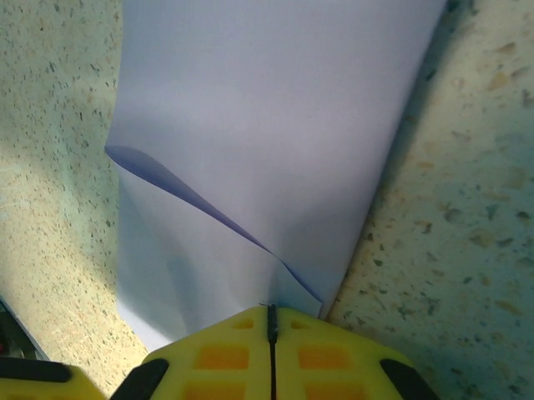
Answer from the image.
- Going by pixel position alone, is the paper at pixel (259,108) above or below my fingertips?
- above
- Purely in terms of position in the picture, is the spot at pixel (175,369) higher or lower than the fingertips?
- lower
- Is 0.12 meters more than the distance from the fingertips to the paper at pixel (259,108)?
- yes
